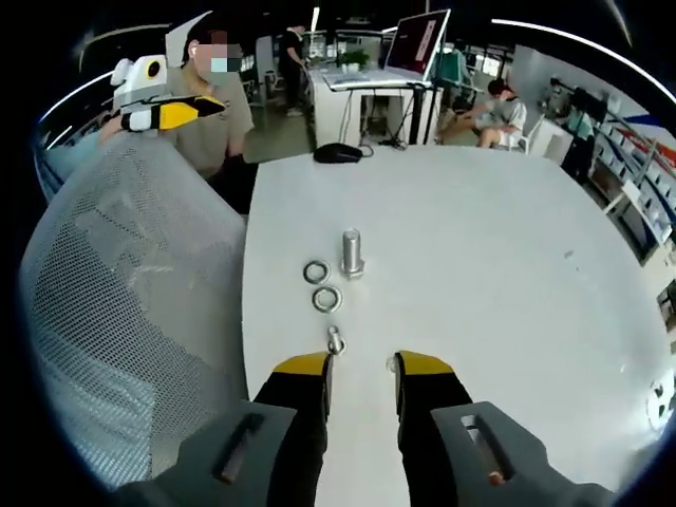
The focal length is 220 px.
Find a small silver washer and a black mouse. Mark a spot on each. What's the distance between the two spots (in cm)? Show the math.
Small silver washer: pixel (311, 264), depth ≈ 29.7 cm
Black mouse: pixel (334, 152), depth ≈ 45.7 cm
Offset in the image plane ≈ 23.9 cm
Depth offset = 45.7 - 29.7 = 16.0 cm
Distance = sqrt(offset in the image plane^2 + depth offset^2) = sqrt(23.9^2 + 16.0^2) = 28.8 cm
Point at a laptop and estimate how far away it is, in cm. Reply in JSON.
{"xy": [397, 71], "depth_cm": 55.1}
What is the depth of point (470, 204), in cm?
39.4
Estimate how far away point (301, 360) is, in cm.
9.2
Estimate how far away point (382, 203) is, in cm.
38.5
